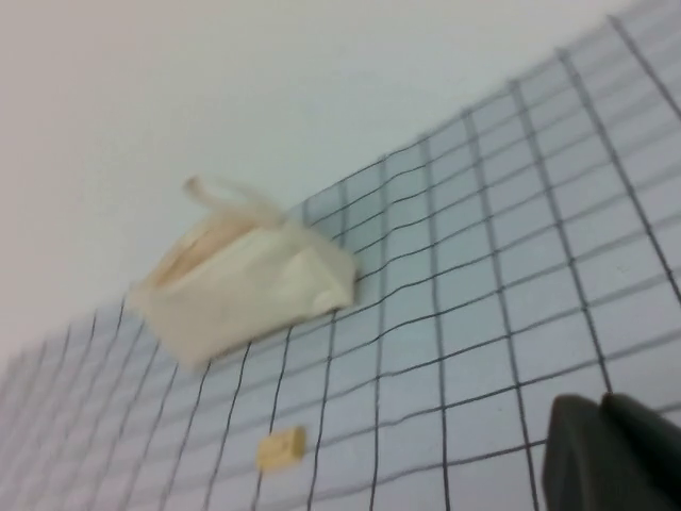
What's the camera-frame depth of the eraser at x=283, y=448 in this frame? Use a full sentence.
In this image, the depth of the eraser at x=283, y=448 is roughly 45.6 cm.
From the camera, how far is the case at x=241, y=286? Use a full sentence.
From the lens, the case at x=241, y=286 is about 50.9 cm away.
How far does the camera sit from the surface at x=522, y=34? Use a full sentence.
In camera coordinates, the surface at x=522, y=34 has a depth of 57.7 cm.
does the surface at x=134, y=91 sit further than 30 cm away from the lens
yes
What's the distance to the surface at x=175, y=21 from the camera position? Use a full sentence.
The distance from the camera to the surface at x=175, y=21 is 58.9 cm.
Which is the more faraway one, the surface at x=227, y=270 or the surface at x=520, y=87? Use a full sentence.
As for the surface at x=227, y=270 and the surface at x=520, y=87, the farther away is the surface at x=520, y=87.
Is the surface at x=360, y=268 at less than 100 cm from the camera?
yes
